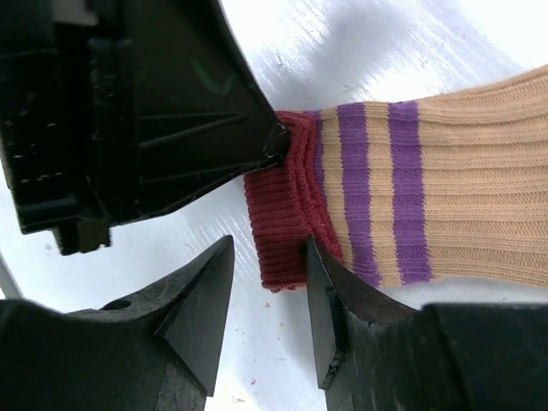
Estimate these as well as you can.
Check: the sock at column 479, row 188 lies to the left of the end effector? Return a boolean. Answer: False
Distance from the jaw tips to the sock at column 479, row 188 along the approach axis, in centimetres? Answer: Looks like 1.1 centimetres.
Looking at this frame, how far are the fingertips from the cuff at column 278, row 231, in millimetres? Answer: That's about 9 millimetres.
